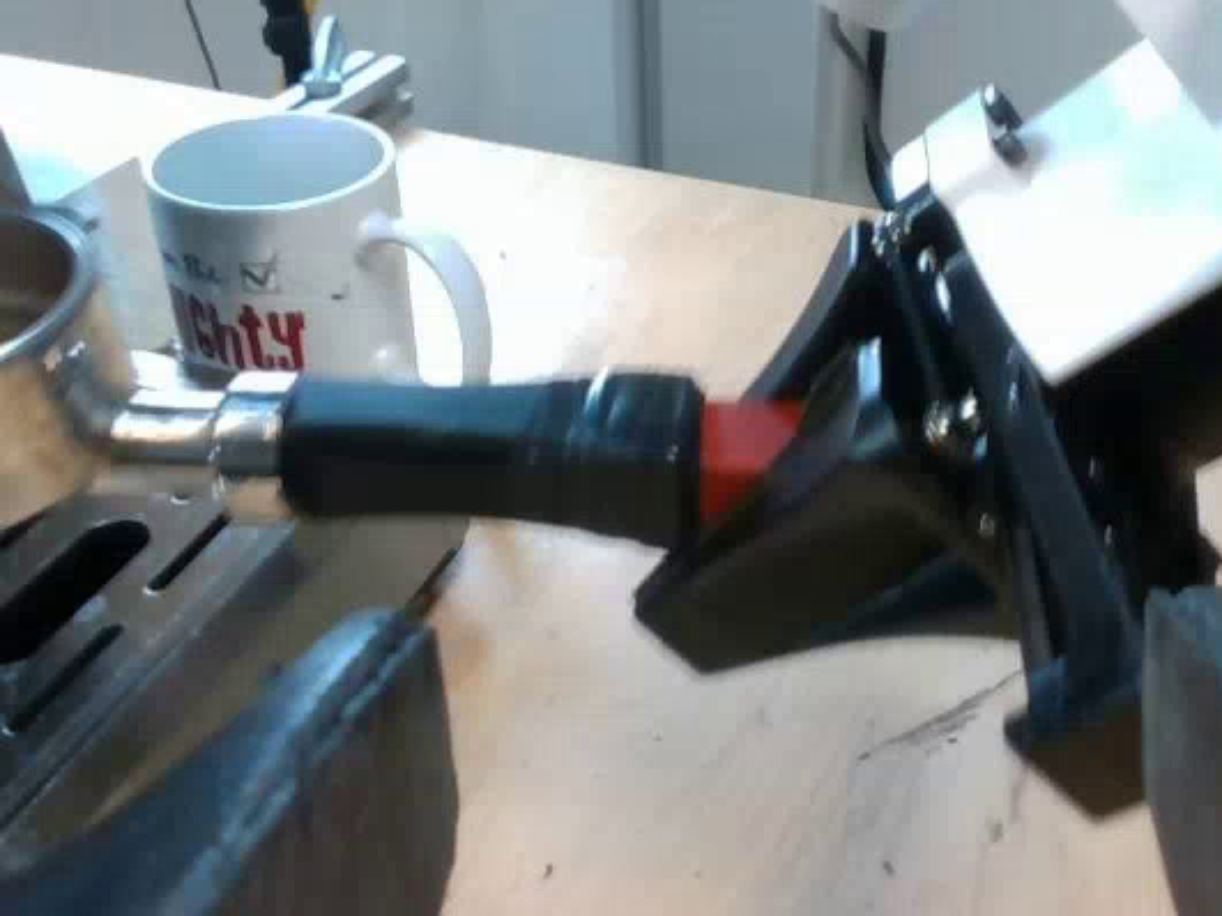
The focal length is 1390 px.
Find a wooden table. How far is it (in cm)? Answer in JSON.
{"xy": [689, 779], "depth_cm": 37.8}
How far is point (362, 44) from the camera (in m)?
1.33
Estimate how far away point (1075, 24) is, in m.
1.22
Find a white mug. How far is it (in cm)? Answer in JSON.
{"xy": [277, 249], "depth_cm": 44.8}
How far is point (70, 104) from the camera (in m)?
0.74
